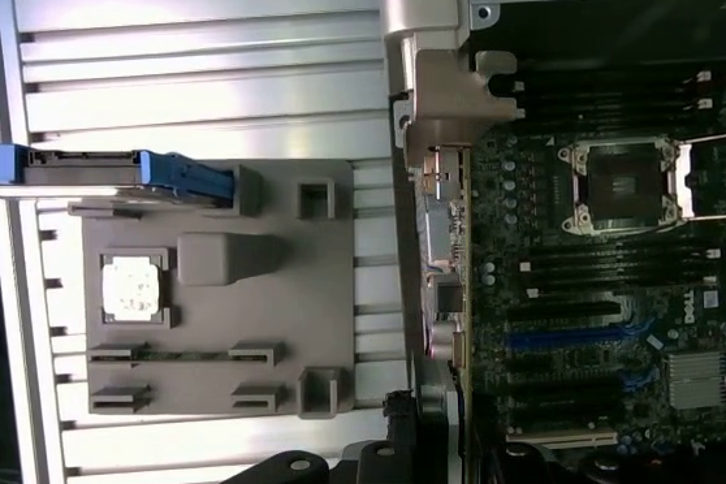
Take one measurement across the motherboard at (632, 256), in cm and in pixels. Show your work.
Actual size ≈ 29.3 cm
Edge pixels: (628, 84), (637, 451)
Apparent size = √((637 − 628)² + (451 − 84)²) = 367 px
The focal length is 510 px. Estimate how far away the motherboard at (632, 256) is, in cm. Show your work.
Depth = focal length × actual size / apparent size = 510 × 29.3 / 367 = 40.7 cm
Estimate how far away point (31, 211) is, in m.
0.41
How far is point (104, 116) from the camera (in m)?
0.41
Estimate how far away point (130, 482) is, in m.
0.43
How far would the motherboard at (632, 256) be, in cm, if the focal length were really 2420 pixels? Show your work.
Depth = focal length × actual size / apparent size = 2420 × 29.3 / 367 = 193.2 cm
